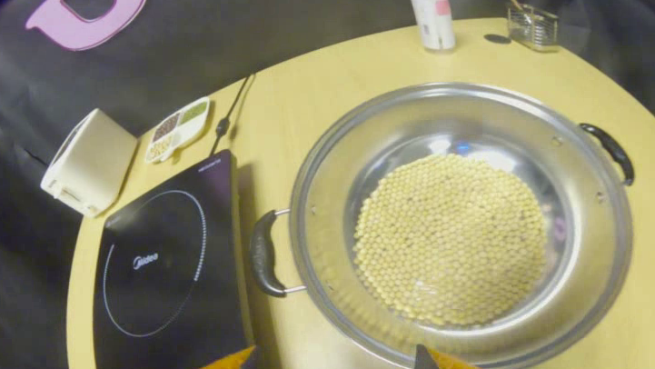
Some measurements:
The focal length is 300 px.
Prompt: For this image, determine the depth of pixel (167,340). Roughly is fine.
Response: 22 centimeters.

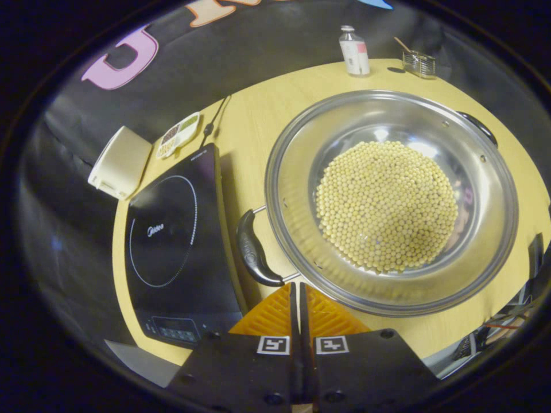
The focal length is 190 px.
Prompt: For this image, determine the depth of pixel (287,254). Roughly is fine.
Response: 15 centimeters.

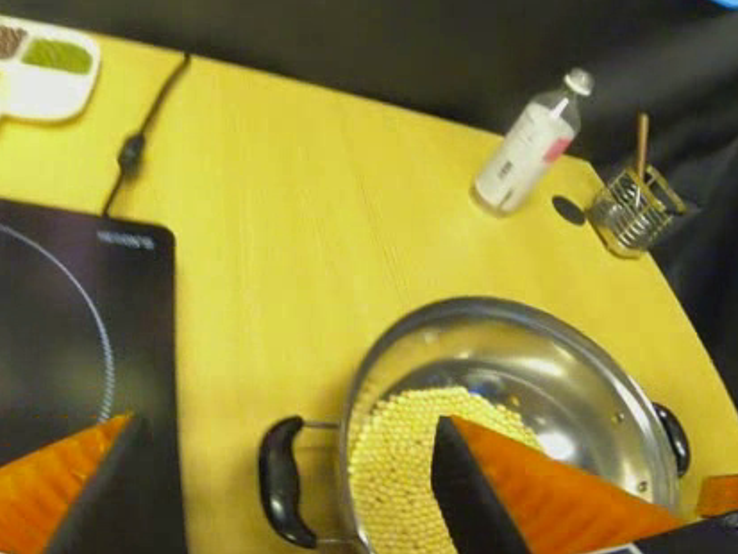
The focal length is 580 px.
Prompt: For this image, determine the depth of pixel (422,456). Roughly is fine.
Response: 33 centimeters.

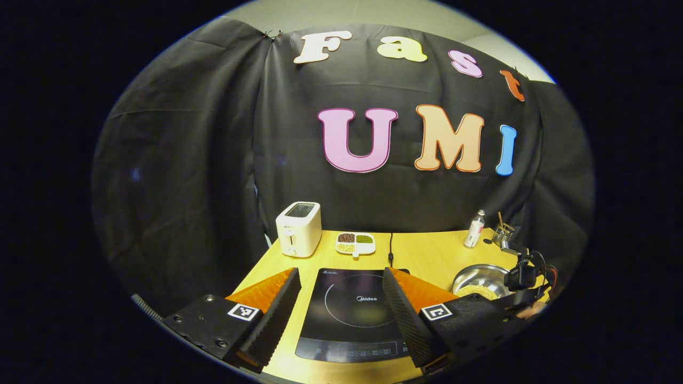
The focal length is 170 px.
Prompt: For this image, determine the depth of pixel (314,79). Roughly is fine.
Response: 57 centimeters.

